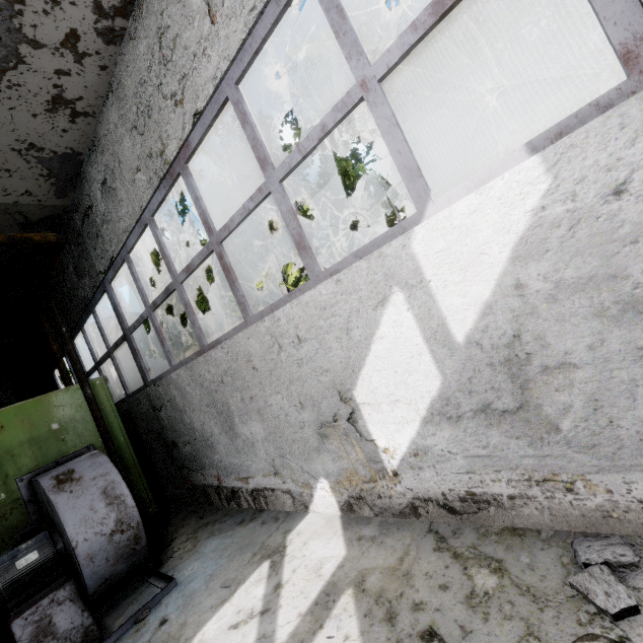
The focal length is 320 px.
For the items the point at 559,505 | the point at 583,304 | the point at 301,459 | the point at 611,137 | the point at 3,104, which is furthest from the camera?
the point at 3,104

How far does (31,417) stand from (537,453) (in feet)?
20.3

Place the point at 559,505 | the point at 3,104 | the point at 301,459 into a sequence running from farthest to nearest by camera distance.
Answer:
the point at 3,104, the point at 301,459, the point at 559,505

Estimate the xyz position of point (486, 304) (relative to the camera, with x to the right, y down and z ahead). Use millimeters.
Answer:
(1236, -125, 2442)

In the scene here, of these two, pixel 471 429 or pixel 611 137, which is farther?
pixel 471 429

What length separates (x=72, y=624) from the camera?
11.5 feet

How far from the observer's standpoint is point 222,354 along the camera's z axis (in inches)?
187

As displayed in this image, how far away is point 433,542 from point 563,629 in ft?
3.77

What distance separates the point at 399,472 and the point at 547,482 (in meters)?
1.28

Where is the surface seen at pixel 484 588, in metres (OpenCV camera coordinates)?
(1.15, 1.90, 2.31)

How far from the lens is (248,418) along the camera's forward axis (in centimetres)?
474

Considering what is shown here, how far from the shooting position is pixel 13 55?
406 centimetres

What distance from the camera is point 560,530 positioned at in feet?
8.19

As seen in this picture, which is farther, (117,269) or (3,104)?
(117,269)

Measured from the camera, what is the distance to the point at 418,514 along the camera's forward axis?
329 centimetres

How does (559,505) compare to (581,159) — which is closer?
(581,159)

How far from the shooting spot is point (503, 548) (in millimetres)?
2567

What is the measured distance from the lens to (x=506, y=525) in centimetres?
276

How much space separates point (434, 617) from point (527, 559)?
799 millimetres

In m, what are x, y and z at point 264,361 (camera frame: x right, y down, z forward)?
(-0.75, 0.52, 4.21)

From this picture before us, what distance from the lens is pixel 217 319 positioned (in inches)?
820

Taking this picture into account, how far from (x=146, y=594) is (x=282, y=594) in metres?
2.31

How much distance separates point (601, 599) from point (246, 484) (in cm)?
449
